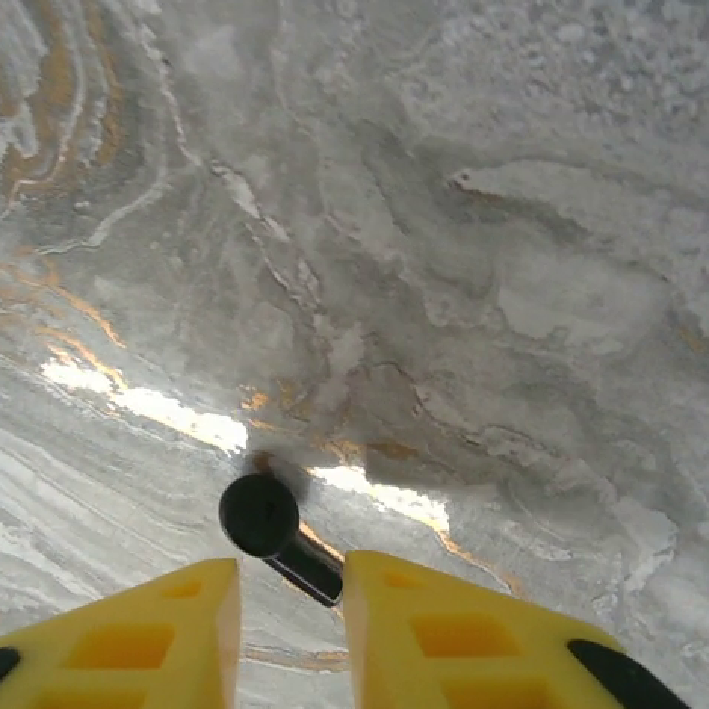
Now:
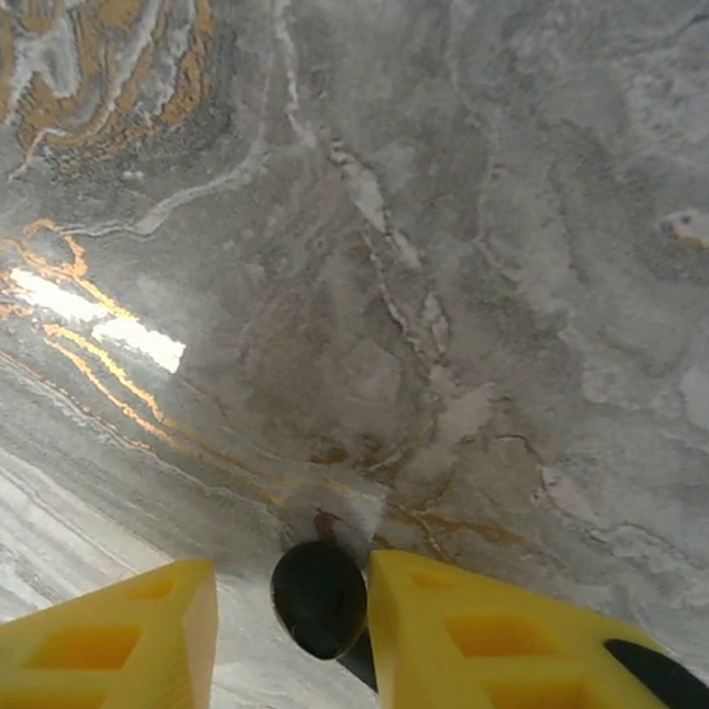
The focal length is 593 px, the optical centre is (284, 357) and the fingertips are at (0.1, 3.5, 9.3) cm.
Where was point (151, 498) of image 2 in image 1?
[127, 459]
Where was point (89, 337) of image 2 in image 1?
[66, 332]
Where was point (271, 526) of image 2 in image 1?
[222, 470]
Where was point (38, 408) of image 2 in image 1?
[35, 395]
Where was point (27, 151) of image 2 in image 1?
[9, 198]
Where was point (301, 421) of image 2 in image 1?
[228, 375]
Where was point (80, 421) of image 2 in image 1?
[67, 401]
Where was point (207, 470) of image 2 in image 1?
[166, 428]
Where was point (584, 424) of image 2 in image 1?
[436, 344]
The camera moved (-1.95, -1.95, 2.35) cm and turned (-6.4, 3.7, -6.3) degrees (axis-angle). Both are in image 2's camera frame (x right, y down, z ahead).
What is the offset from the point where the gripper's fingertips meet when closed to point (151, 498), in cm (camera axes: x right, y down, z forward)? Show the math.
Match in image 1: (127, 459)
Lens distortion: small
With the camera's turn undone = (127, 459) rotated by (6.4, -3.7, 6.3) degrees = (81, 373)
Disparity in y = 373 - 498 = -125 px
Pixels from centre = 373 - 357 = 16 px
Depth = (focal length * move down - pixels from centre * move ahead) / disparity = (593 * (-1.95) - 16 * 2.35) / (-125) = (-1156.35 - 37.6) / (-125) = -1193.95 / (-125) = 9.6 cm
Right of the camera = (x - centre x) * depth / focal length = (151 - 284) * 9.6 / 593 = -2.2 cm
Down from the camera = (y - centre y) * depth / focal length = (498 - 357) * 9.6 / 593 = 2.3 cm
Offset = (right, down, depth) - fingertips = (-2.2, 2.3, 9.6) - (0.1, 3.5, 9.3) = (-2.3, -1.2, 0.3) cm
Is that point where the fingertips would close? maybe
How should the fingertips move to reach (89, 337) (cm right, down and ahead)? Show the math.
Match in image 1: (66, 332)
Lens distortion: small
With the camera's turn undone = (66, 332) rotated by (6.4, -3.7, 6.3) degrees = (26, 237)
Disparity in y = 237 - 337 = -100 px
Pixels from centre = 237 - 357 = -120 px
Depth = (focal length * move down - pixels from centre * move ahead) / disparity = (593 * (-1.95) - (-120) * 2.35) / (-100) = (-1156.35 - (-282)) / (-100) = -874.35 / (-100) = 8.7 cm
Right of the camera = (x - centre x) * depth / focal length = (89 - 284) * 8.7 / 593 = -2.9 cm
Down from the camera = (y - centre y) * depth / focal length = (337 - 357) * 8.7 / 593 = -0.3 cm
Offset = (right, down, depth) - fingertips = (-2.9, -0.3, 8.7) - (0.1, 3.5, 9.3) = (-3.0, -3.8, -0.6) cm
Is that point where the fingertips would close? no
